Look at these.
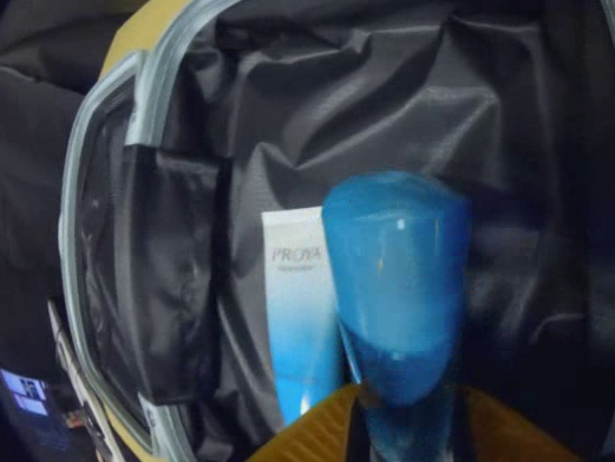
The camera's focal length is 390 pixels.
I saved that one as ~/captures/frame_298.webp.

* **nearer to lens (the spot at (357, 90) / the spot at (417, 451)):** The spot at (417, 451).
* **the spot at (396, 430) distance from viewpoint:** 4 inches.
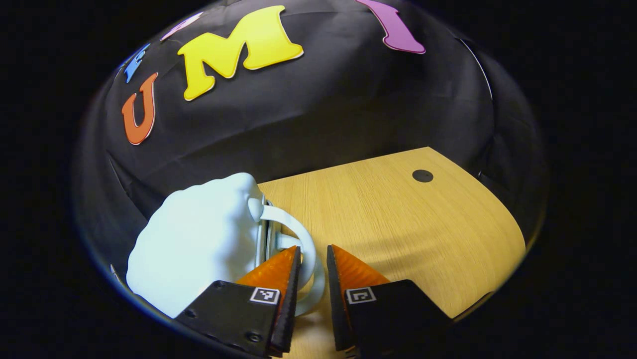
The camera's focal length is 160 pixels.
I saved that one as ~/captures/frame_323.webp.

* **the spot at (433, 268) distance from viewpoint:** 6 inches.
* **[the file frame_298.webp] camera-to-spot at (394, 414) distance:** 4 inches.
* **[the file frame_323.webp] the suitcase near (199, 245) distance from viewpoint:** 4 inches.
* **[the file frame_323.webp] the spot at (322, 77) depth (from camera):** 11 inches.
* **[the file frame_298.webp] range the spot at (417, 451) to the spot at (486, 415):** 1 inch.
